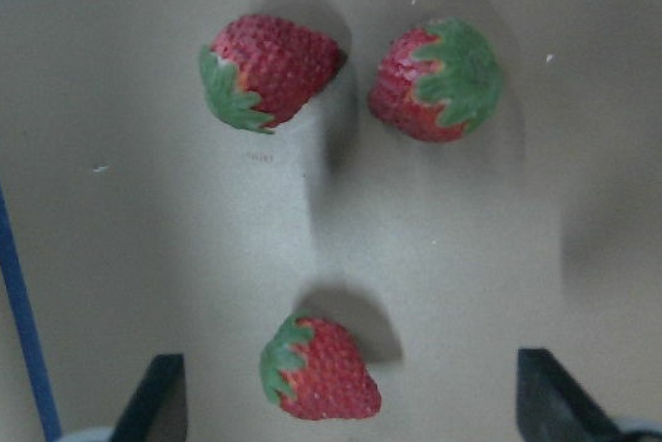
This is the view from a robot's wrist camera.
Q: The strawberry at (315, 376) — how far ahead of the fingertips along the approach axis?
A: 1.2cm.
